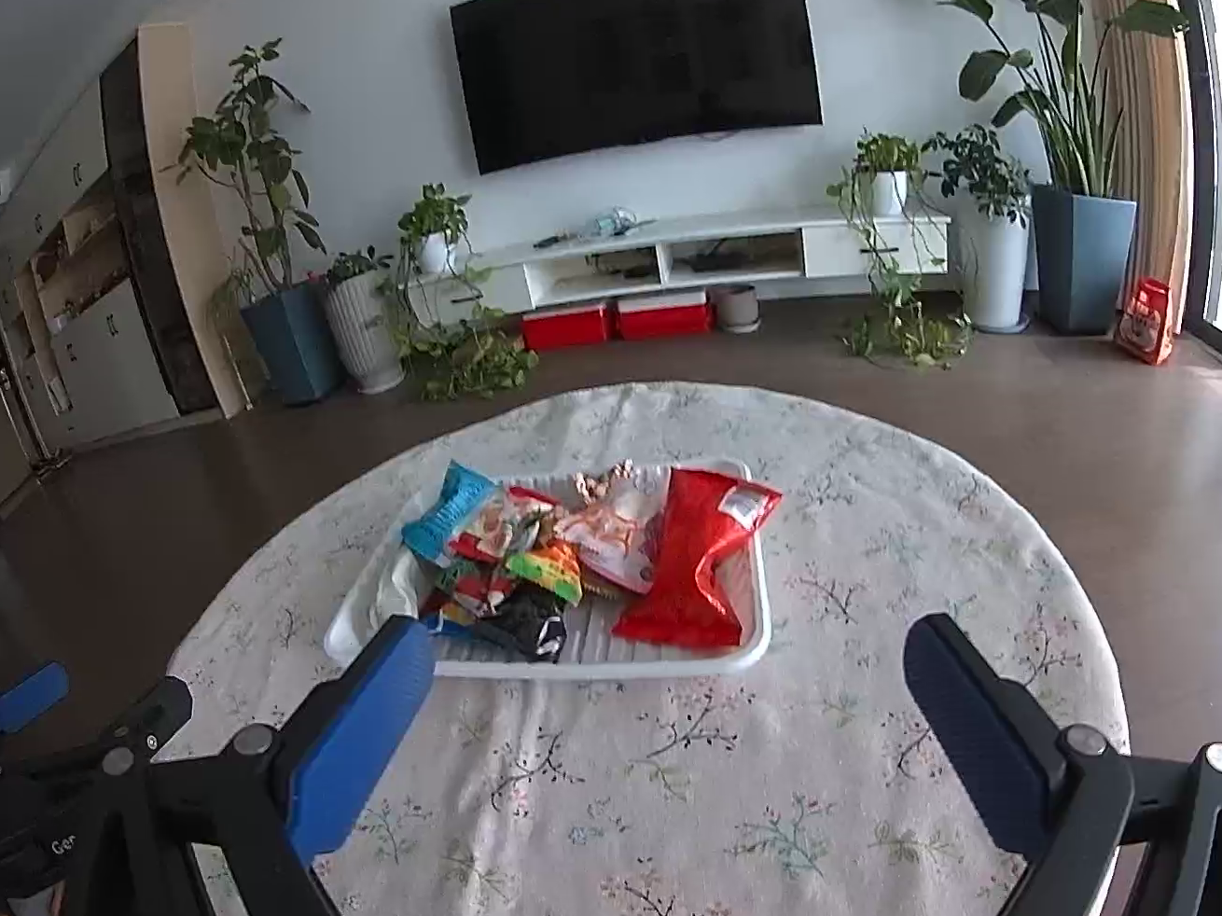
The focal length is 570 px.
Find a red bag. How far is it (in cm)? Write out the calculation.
Location: (714, 514)
Edge pixels: (674, 644), (722, 475)
Apparent span = sqrt((722 - 674)^2 + (644 - 475)^2) = 176 px
Real span: about 10.8 cm
Depth = focal length * real span / apparent span = 570 * 10.8 / 176 = 35.0 cm
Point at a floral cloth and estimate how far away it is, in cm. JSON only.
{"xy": [766, 842], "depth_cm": 20.8}
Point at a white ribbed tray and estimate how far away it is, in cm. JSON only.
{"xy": [393, 581], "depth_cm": 33.1}
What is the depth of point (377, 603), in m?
0.323
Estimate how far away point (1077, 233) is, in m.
1.528
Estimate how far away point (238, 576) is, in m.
0.432
